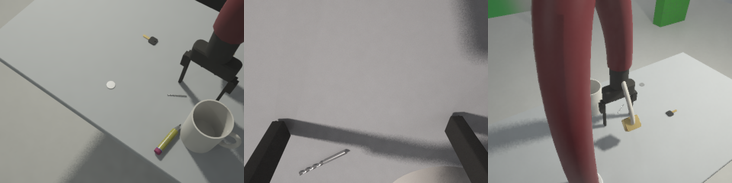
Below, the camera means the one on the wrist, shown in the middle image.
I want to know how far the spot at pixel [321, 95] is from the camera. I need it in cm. I'd estimate 9cm.
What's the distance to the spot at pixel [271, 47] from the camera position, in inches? That's 3in.
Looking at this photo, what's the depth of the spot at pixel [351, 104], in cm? 9cm, roughly.
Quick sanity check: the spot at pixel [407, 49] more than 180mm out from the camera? no
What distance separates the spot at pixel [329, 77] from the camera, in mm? The camera is 83mm from the spot at pixel [329, 77].
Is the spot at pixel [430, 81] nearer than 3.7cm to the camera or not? no
